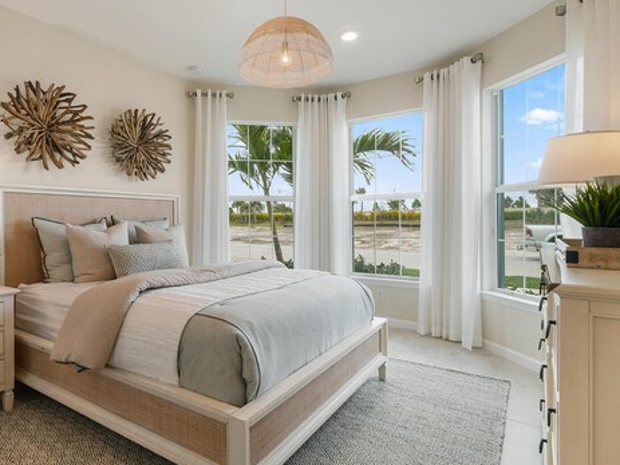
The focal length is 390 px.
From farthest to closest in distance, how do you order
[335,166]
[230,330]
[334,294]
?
[335,166], [334,294], [230,330]

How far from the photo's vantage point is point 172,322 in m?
1.69

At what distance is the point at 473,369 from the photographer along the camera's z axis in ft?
10.6

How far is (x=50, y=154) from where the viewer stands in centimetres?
283

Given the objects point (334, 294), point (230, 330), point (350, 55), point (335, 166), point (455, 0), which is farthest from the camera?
point (335, 166)

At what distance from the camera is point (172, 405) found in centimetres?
166

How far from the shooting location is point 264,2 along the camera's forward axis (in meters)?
2.68

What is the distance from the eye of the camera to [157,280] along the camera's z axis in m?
2.03

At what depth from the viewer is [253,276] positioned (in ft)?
8.49

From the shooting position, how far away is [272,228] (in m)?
4.60

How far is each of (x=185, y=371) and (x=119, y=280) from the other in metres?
0.67

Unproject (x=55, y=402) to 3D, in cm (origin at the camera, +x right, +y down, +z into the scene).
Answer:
(-161, 107, 234)

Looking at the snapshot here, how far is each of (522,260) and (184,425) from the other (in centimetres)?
301

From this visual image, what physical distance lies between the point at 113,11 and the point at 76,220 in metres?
1.63

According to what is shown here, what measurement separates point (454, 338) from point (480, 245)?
0.91 m

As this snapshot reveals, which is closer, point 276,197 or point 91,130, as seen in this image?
point 91,130

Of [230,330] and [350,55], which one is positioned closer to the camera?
[230,330]

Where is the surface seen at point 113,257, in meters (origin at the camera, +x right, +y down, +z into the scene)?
(-1.37, 0.18, 2.59)

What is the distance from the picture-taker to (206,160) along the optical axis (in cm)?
417

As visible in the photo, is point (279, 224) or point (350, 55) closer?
point (350, 55)

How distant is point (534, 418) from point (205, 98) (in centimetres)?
390

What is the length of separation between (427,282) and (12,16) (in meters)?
4.17

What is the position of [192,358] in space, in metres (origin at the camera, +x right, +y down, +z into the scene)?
(-0.50, 0.53, 1.62)
